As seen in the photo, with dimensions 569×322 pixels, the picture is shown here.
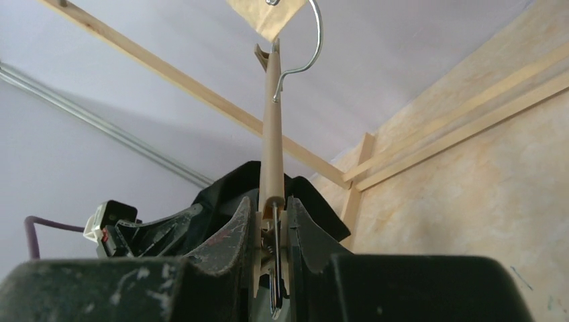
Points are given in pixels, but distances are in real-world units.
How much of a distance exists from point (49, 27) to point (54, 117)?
11.33 inches

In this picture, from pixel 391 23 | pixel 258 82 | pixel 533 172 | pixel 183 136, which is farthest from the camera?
pixel 183 136

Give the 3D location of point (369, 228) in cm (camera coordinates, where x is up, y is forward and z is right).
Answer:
(-10.2, 45.1, 13.2)

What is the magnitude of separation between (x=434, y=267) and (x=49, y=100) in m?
1.117

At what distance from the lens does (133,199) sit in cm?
86.6

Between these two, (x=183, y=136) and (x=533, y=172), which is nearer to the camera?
(x=533, y=172)

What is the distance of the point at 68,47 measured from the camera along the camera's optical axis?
28.11 inches

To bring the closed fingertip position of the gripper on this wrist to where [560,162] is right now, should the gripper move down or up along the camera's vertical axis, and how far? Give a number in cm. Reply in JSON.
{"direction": "up", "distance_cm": 2.1}

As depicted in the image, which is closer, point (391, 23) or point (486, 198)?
point (486, 198)

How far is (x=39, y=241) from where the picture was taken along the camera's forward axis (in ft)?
2.377

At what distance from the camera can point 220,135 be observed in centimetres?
80.7

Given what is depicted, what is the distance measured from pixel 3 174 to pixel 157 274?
3.307 feet

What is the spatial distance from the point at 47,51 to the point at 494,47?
3.233 feet

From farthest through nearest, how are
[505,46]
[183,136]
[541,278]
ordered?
[183,136] > [505,46] > [541,278]

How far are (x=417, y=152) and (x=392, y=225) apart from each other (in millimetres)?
113

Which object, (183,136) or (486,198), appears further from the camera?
(183,136)

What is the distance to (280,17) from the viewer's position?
24.7 centimetres

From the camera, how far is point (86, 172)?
836 millimetres

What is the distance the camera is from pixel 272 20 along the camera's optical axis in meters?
0.250

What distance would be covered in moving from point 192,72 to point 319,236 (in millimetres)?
665

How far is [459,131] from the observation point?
367 mm

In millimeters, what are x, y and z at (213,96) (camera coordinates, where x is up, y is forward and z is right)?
(109, 472, -117)

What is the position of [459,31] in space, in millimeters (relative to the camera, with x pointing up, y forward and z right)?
(204, 446, 272)

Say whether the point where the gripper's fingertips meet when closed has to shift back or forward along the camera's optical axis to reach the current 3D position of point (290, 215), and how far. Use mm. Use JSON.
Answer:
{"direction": "back", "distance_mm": 36}

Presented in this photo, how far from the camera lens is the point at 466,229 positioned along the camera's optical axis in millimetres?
297

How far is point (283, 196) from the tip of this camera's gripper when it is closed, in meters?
0.009

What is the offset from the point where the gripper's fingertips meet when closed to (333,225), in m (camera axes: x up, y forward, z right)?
(-0.039, 0.127, 0.050)
